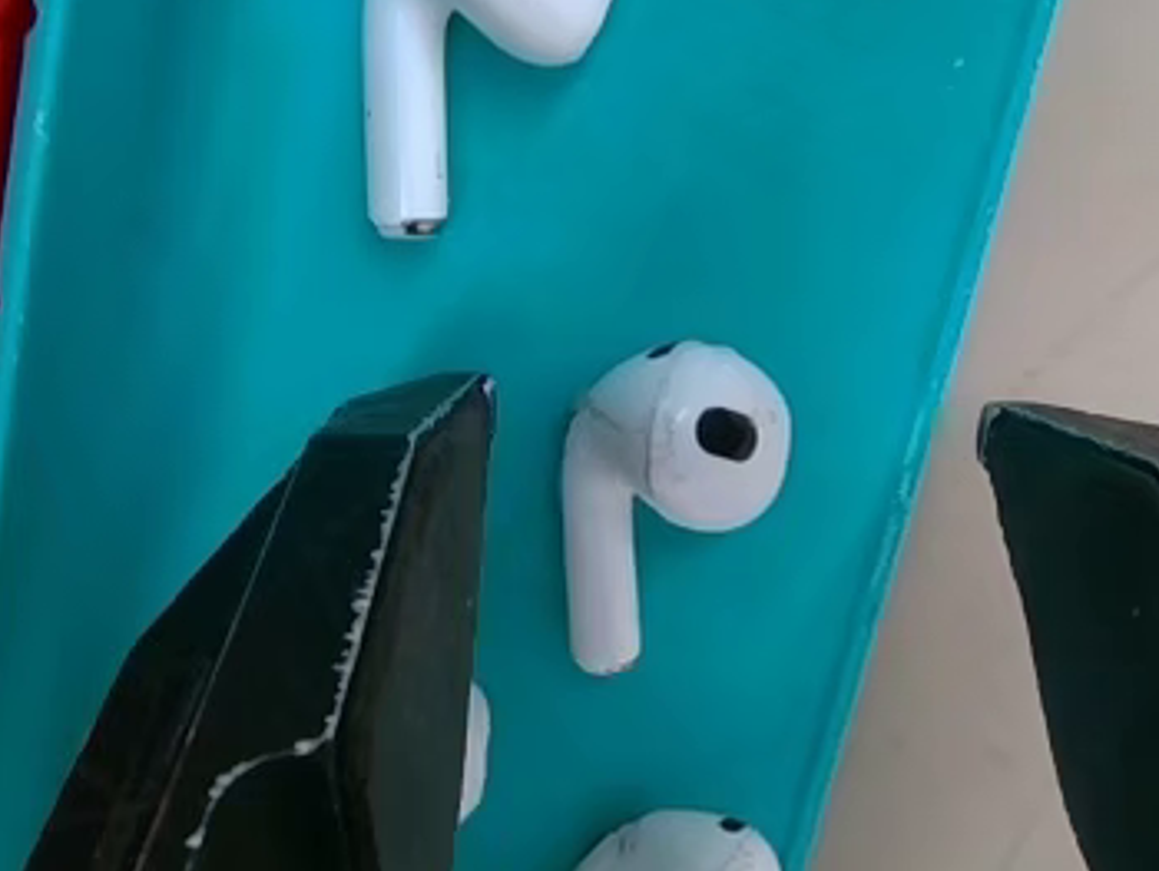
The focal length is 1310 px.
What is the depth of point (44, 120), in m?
0.074
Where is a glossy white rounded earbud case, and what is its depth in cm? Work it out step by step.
Position in the image: (683, 428)
Edges: (568, 576), (753, 364)
Size in pixels = √((753 − 568)² + (576 − 364)²) = 281 px
Actual size ≈ 2.5 cm
Distance = focal length × actual size ÷ size in pixels = 1310 × 2.5 ÷ 281 = 11.7 cm
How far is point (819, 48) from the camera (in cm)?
11.2
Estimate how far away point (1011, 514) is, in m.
0.111
